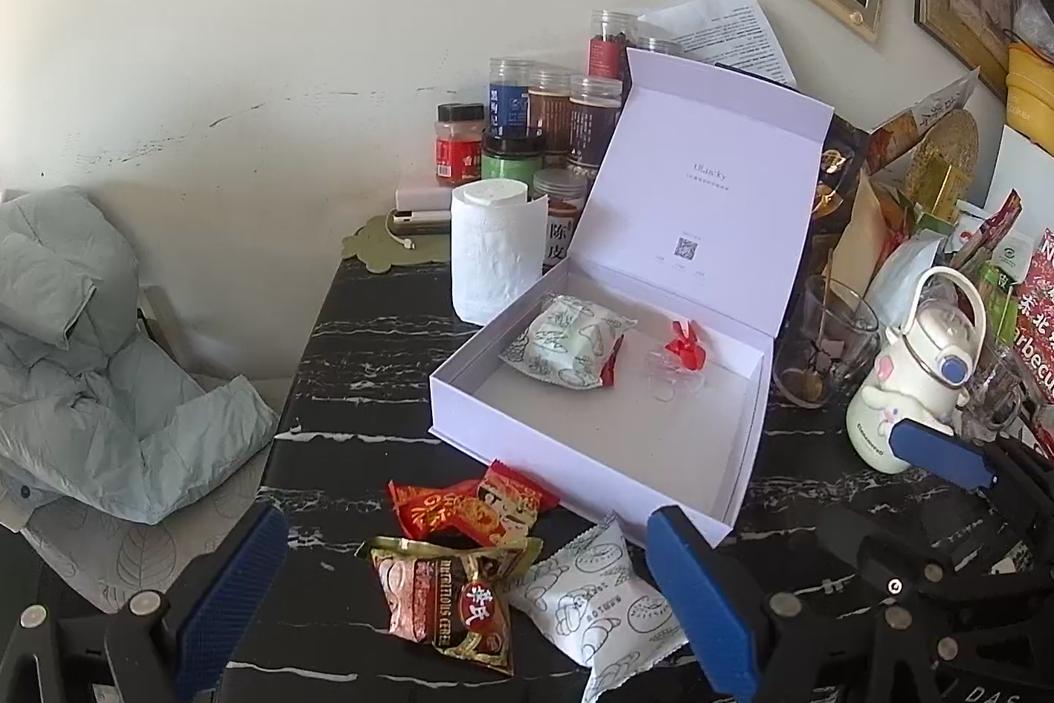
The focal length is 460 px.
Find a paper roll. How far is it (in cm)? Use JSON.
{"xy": [494, 247], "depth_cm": 39.1}
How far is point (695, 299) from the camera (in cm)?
38.6
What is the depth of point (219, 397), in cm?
67.4
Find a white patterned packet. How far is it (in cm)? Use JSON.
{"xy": [605, 608], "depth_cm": 20.3}
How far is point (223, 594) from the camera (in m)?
0.07
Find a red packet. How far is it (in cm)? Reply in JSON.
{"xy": [464, 507], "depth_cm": 26.6}
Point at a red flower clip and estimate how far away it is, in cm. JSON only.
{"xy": [687, 347], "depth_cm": 38.1}
